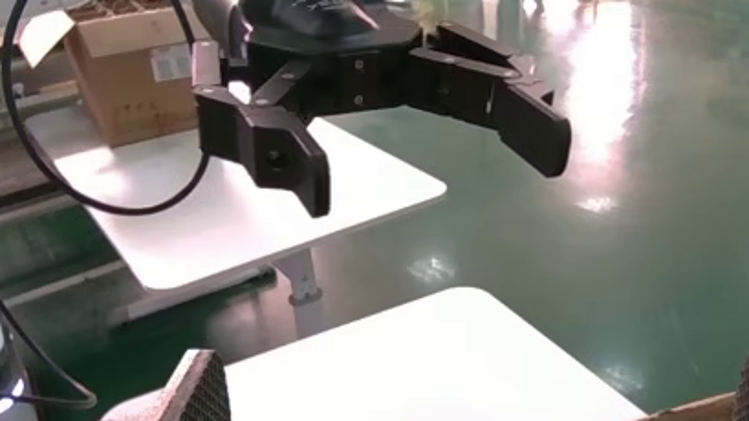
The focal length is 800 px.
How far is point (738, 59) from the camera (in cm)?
382.7
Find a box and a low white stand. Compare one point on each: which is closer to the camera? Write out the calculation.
Box: pixel (127, 48), depth ~ 172.1 cm
Low white stand: pixel (429, 390), depth ~ 99.3 cm
Comparison: 99.3 < 172.1
Closer to the camera: low white stand
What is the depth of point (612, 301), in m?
2.232
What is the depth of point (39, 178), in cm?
223.6
